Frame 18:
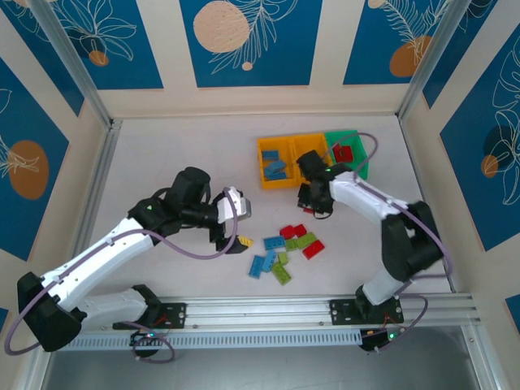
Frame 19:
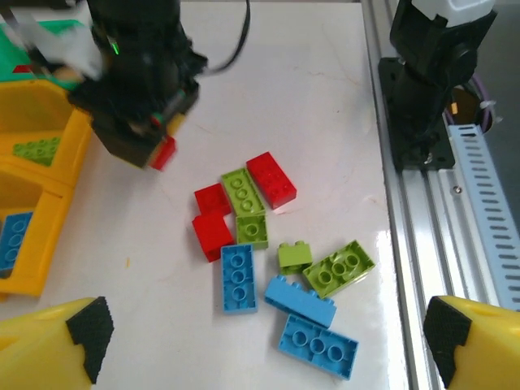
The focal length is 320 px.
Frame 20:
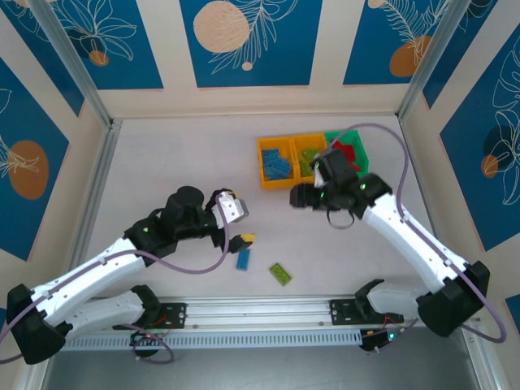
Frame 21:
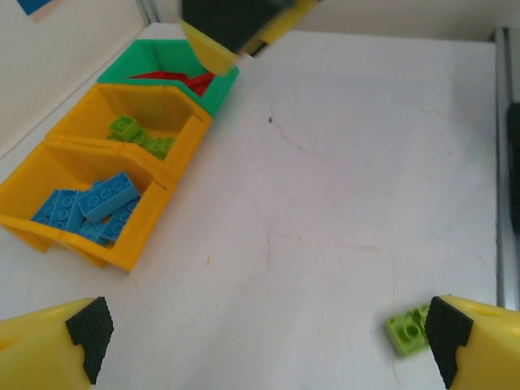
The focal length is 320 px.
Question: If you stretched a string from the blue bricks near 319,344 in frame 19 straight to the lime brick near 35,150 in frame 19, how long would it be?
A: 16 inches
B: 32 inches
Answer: A

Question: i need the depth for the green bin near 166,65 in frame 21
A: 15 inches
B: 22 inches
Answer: B

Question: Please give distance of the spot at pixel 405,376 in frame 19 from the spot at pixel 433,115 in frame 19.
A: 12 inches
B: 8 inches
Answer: A

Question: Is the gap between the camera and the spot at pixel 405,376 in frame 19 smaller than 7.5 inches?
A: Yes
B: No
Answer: B

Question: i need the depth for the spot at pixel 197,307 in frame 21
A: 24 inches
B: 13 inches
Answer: B

